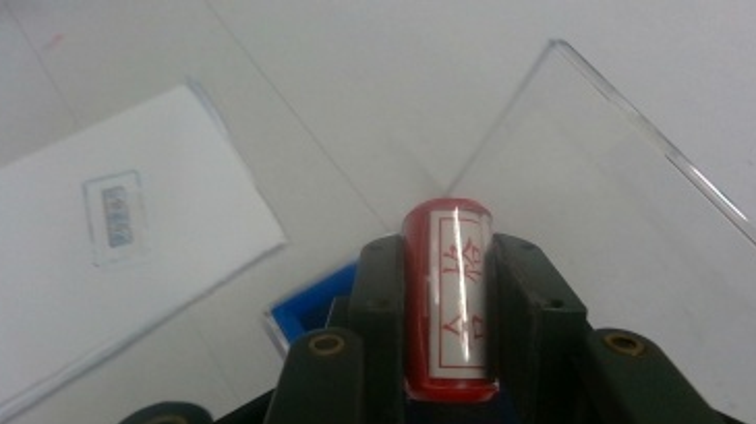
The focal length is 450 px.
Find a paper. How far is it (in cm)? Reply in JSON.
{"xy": [123, 220], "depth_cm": 20.1}
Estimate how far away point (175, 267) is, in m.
0.194
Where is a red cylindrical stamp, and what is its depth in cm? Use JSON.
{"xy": [446, 228], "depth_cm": 9.5}
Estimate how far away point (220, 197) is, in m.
0.208
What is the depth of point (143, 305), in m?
0.187
